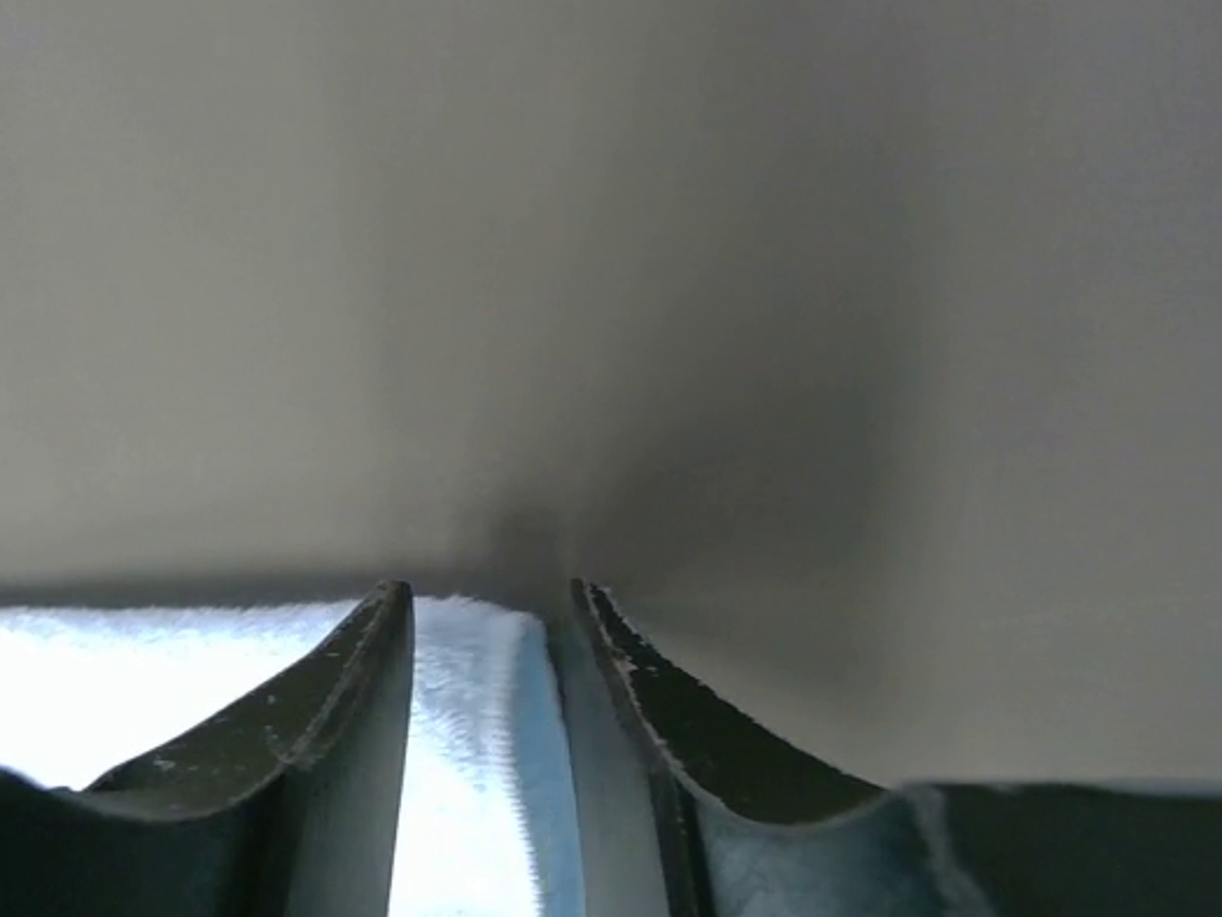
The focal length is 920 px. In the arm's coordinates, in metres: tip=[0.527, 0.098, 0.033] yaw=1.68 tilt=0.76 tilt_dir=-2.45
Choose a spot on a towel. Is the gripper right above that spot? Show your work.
Towel: at (68, 694)
Spot straight below the gripper: (519, 575)
Gap right in the picture ≈ -0.106 m
Gap up in the picture ≈ -0.045 m
Picture right, in the arm's axes = (cos(yaw), sin(yaw)) = (cos(1.68), sin(1.68)) = (-0.109, 0.994)
Picture up, in the arm's axes = (-sin(yaw), cos(yaw)) = (-0.994, -0.109)
Move = gap right × picture right + gap up × picture up = -0.106 × (-0.109, 0.994) + (-0.045) × (-0.994, -0.109) = (0.056, -0.100) m
Goal = tip + move = (0.527, 0.098) + (0.056, -0.100) = (0.583, -0.002) m
Length of the move = √(0.056² + (-0.100)²) = 0.115 m
Lined up (within 0.02 m)? 0.115 ≥ 0.02, so no
